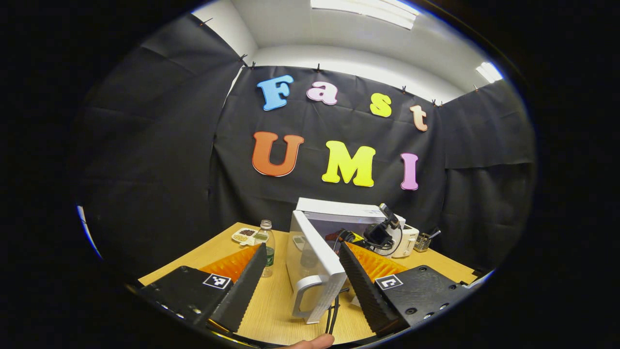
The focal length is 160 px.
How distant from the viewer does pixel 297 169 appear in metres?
0.880

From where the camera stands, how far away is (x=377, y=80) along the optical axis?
100.2cm

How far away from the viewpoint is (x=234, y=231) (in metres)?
0.618

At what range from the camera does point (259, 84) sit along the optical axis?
34.25 inches

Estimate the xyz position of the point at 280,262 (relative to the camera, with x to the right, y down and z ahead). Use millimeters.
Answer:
(-97, 345, 463)

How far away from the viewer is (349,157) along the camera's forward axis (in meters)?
0.916

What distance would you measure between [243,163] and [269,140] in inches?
8.45

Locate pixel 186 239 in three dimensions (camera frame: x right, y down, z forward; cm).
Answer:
(-68.2, 39.9, 59.5)

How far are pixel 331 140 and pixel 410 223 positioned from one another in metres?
0.862

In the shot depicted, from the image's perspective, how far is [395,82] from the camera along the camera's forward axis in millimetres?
1021

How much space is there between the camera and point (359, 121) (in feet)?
3.059

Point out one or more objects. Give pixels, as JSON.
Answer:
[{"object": "open microwave door", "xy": [313, 264]}]

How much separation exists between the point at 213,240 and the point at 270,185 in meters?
0.464

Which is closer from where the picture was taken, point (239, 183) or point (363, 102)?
point (239, 183)

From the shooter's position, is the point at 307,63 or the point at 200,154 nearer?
the point at 200,154

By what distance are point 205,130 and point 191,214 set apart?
0.537 m

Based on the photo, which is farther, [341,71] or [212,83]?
[341,71]

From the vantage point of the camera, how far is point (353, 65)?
1005 mm
